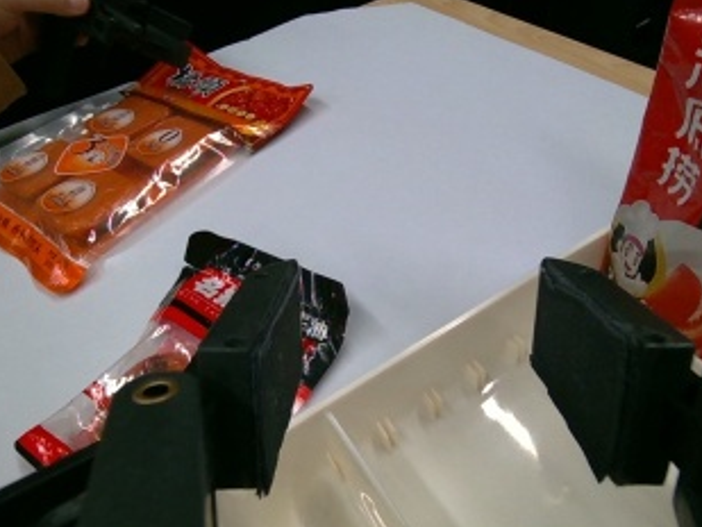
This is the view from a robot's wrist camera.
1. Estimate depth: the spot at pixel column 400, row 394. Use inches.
8.3in
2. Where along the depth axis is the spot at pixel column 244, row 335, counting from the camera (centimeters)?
7.4cm
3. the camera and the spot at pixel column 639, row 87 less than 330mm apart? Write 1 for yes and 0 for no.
0
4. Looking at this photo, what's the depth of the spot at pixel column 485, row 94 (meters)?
0.421m
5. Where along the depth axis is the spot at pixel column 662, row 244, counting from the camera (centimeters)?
18.9cm
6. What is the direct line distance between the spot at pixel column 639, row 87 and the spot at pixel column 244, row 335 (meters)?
0.462m
